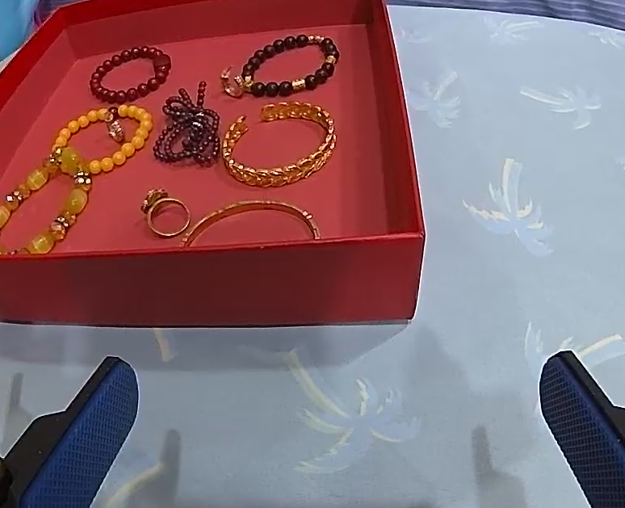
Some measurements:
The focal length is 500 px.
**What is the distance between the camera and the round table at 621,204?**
21 centimetres.

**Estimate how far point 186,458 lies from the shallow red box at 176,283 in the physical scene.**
6 centimetres.

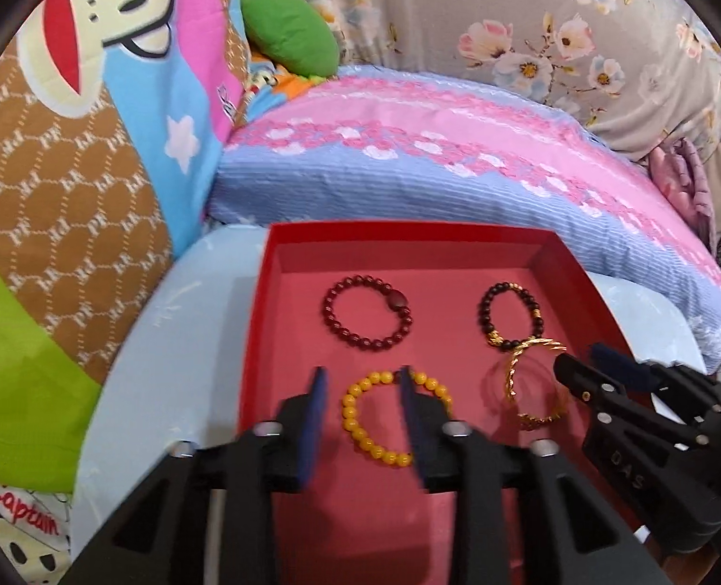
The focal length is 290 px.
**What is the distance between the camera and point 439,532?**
11 centimetres.

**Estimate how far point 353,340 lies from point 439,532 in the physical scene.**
13 centimetres.

